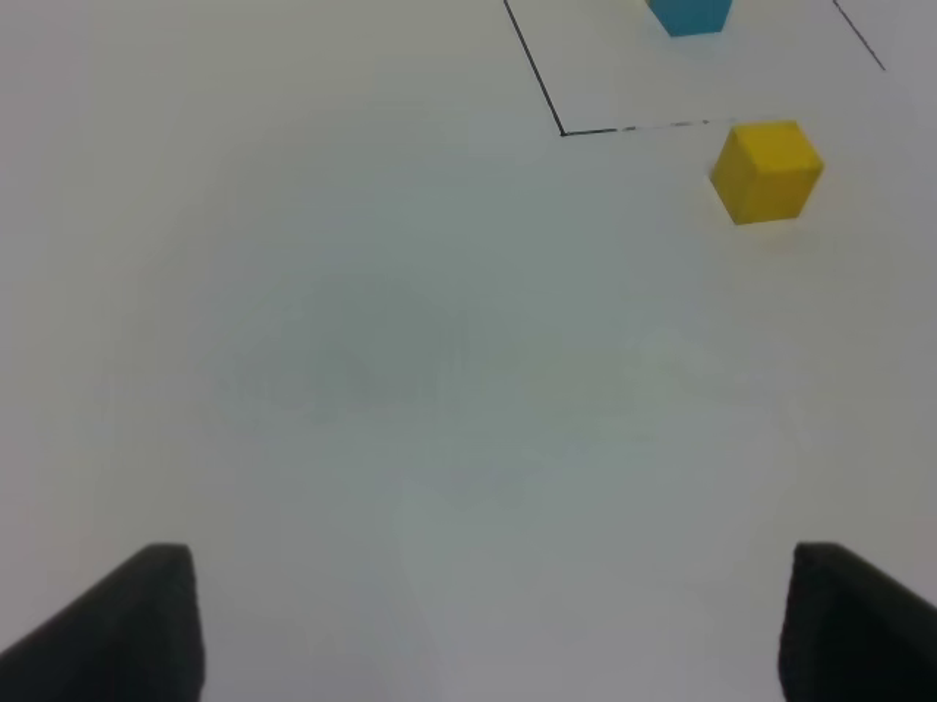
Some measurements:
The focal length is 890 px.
Input: Quick check: is the yellow cube @ (766, 174) less than 10 cm wide?
Output: Yep.
Input: quick one: in the image, would the blue block @ (678, 25) go down or up to get to the yellow cube @ (766, 174)?
Output: Down.
